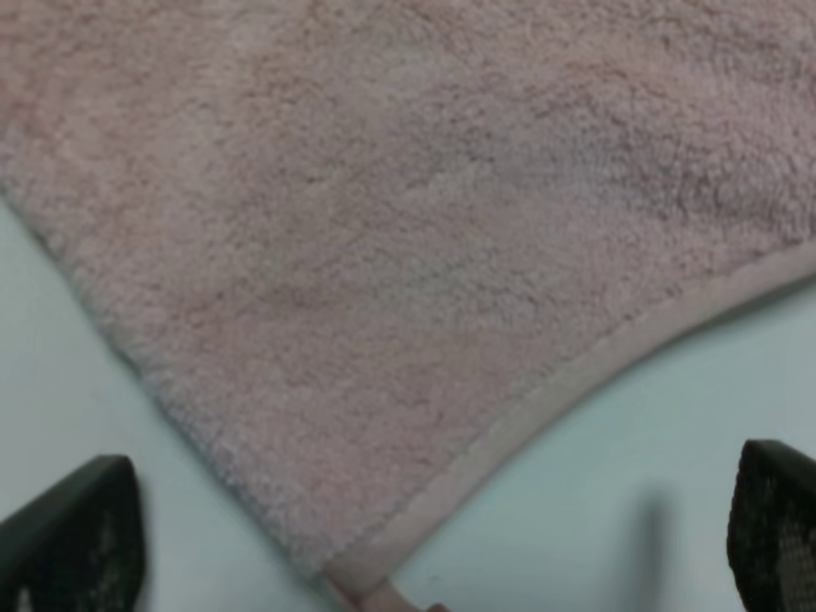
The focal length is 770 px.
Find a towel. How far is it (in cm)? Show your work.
Position in the image: (421, 230)
Endpoints: (82, 295), (755, 295)
Apparent span = 755 − 82 = 673 px
Physical span ≈ 10.4 cm
Depth = focal length × physical span ÷ apparent span = 770 × 10.4 ÷ 673 = 11.9 cm
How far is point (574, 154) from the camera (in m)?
0.12
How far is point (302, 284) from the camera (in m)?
0.12
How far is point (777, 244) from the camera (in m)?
0.12
